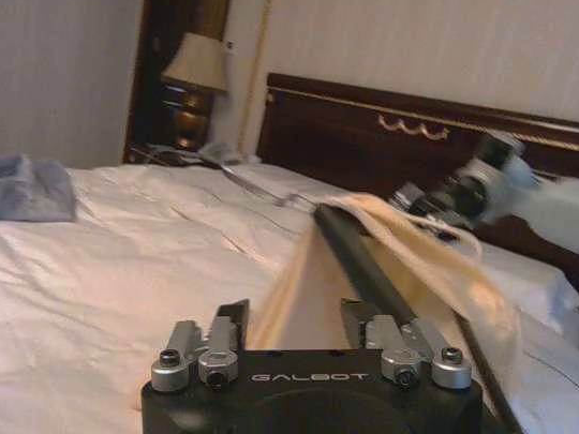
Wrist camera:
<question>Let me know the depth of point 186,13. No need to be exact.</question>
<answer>11 feet</answer>
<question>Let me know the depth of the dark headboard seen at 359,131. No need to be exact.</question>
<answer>7 feet</answer>
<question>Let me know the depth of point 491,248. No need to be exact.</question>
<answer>5 feet</answer>
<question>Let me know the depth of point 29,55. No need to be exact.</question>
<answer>10 feet</answer>
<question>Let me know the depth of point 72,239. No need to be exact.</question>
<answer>3 feet</answer>
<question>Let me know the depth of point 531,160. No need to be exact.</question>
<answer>5 feet</answer>
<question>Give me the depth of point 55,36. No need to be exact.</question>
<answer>10 feet</answer>
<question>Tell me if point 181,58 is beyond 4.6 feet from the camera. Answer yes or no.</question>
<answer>yes</answer>
